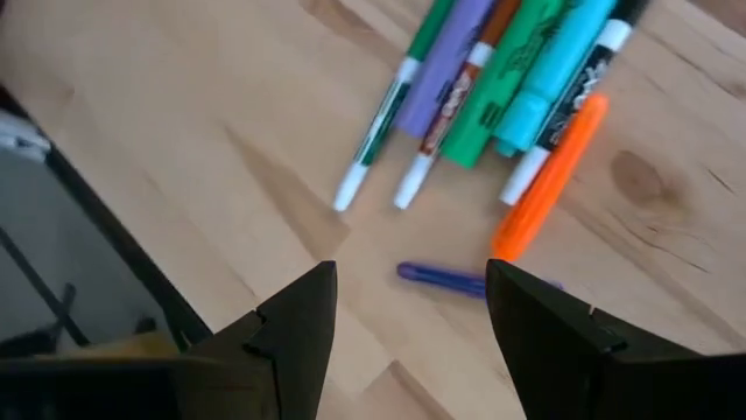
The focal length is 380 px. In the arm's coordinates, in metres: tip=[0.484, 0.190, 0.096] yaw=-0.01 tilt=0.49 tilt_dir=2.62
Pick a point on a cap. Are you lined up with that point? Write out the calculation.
Cap: pixel (423, 162)
Going straight down, the gripper lands at: (479, 225)
Offset right in the picture ≈ -0.028 m
Offset up in the picture ≈ 0.033 m
Picture right, in the arm's axes = (cos(yaw), sin(yaw)) = (cos(-0.01), sin(-0.01)) = (1.000, -0.010)
Picture up, in the arm's axes = (-sin(yaw), cos(yaw)) = (0.010, 1.000)
Move = offset right × picture right + offset up × picture up = -0.028 × (1.000, -0.010) + 0.033 × (0.010, 1.000) = (-0.028, 0.033) m
Target = tip + move = (0.484, 0.190) + (-0.028, 0.033) = (0.456, 0.223) m
Distance to move = √((-0.028)² + 0.033²) = 0.043 m
Lined up (within 0.02 m)? 0.043 ≥ 0.02, so no
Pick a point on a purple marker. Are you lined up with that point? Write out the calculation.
Purple marker: pixel (462, 28)
Going straight down, the gripper lands at: (479, 225)
Offset right in the picture ≈ -0.009 m
Offset up in the picture ≈ 0.095 m
Picture right, in the arm's axes = (cos(yaw), sin(yaw)) = (cos(-0.01), sin(-0.01)) = (1.000, -0.010)
Picture up, in the arm's axes = (-sin(yaw), cos(yaw)) = (0.010, 1.000)
Move = offset right × picture right + offset up × picture up = -0.009 × (1.000, -0.010) + 0.095 × (0.010, 1.000) = (-0.008, 0.095) m
Target = tip + move = (0.484, 0.190) + (-0.008, 0.095) = (0.476, 0.285) m
Distance to move = √((-0.008)² + 0.095²) = 0.095 m
Lined up (within 0.02 m)? 0.095 ≥ 0.02, so no
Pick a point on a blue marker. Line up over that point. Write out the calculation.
Blue marker: pixel (565, 50)
Going straight down, the gripper lands at: (479, 225)
Offset right in the picture ≈ 0.036 m
Offset up in the picture ≈ 0.080 m
Picture right, in the arm's axes = (cos(yaw), sin(yaw)) = (cos(-0.01), sin(-0.01)) = (1.000, -0.010)
Picture up, in the arm's axes = (-sin(yaw), cos(yaw)) = (0.010, 1.000)
Move = offset right × picture right + offset up × picture up = 0.036 × (1.000, -0.010) + 0.080 × (0.010, 1.000) = (0.037, 0.080) m
Target = tip + move = (0.484, 0.190) + (0.037, 0.080) = (0.521, 0.270) m
Distance to move = √(0.037² + 0.080²) = 0.088 m
Lined up before moving (within 0.02 m)? 0.088 ≥ 0.02, so no
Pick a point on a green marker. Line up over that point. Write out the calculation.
Green marker: pixel (529, 30)
Going straight down, the gripper lands at: (479, 225)
Offset right in the picture ≈ 0.021 m
Offset up in the picture ≈ 0.090 m
Picture right, in the arm's axes = (cos(yaw), sin(yaw)) = (cos(-0.01), sin(-0.01)) = (1.000, -0.010)
Picture up, in the arm's axes = (-sin(yaw), cos(yaw)) = (0.010, 1.000)
Move = offset right × picture right + offset up × picture up = 0.021 × (1.000, -0.010) + 0.090 × (0.010, 1.000) = (0.022, 0.090) m
Target = tip + move = (0.484, 0.190) + (0.022, 0.090) = (0.506, 0.280) m
Distance to move = √(0.022² + 0.090²) = 0.093 m
Lined up before moving (within 0.02 m)? 0.093 ≥ 0.02, so no
